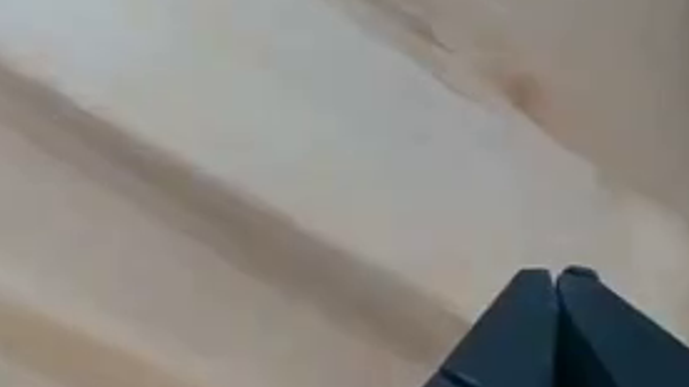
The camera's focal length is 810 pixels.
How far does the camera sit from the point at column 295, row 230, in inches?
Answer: 5.5 in
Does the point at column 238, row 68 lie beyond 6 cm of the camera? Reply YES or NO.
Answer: YES
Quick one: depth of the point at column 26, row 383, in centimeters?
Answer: 16.8 cm
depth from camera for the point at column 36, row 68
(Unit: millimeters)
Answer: 133 mm
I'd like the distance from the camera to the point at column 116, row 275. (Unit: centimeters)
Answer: 15.2 cm
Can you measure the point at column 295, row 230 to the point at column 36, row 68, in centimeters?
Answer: 4.7 cm
